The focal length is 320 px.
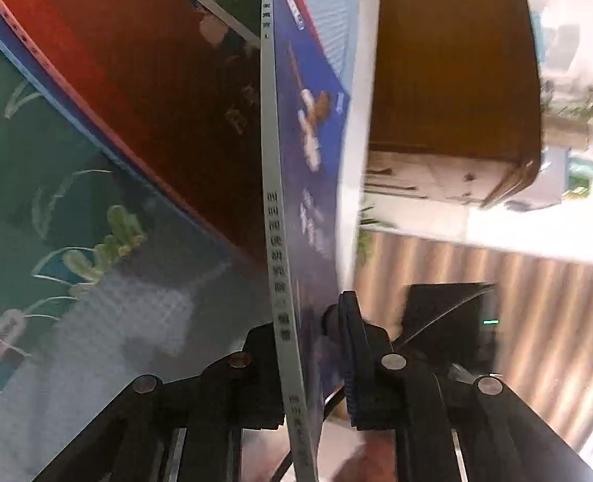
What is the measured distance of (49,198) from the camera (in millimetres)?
79

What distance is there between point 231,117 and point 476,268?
5.324ft

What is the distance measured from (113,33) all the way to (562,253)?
71.68 inches

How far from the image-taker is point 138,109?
0.322 ft

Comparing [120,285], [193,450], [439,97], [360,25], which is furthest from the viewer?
[439,97]

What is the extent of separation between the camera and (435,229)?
1543 millimetres

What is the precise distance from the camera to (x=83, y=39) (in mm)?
67

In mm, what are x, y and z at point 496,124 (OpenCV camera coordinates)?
(275, -158, 349)

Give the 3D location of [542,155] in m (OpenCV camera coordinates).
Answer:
(0.328, -0.110, 0.315)

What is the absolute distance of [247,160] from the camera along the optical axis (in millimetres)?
163

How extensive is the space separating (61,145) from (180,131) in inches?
2.05

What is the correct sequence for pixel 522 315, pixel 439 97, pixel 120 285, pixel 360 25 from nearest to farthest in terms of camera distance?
pixel 120 285 → pixel 360 25 → pixel 439 97 → pixel 522 315

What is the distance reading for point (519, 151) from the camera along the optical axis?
333 mm

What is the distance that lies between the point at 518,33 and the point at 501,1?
0.238 ft

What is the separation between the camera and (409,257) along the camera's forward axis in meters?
1.623

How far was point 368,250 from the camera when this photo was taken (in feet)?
5.703

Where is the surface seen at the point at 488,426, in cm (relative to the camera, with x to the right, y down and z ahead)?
(4.1, 4.2, 5.1)

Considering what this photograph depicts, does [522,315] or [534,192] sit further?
[522,315]

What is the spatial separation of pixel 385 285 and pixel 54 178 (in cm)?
174.5

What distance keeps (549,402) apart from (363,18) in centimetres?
205.1

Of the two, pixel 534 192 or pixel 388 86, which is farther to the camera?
pixel 534 192

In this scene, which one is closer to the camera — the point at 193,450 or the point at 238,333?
the point at 193,450

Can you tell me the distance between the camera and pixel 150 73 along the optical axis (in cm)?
9.7
